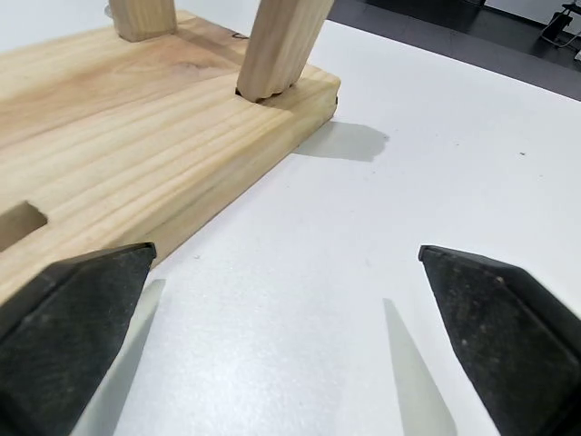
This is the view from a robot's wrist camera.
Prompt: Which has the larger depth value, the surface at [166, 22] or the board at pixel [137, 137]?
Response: surface at [166, 22]

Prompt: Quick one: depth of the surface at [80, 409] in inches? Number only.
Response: 2.5

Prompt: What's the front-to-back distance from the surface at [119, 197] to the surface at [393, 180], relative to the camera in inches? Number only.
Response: 2.7

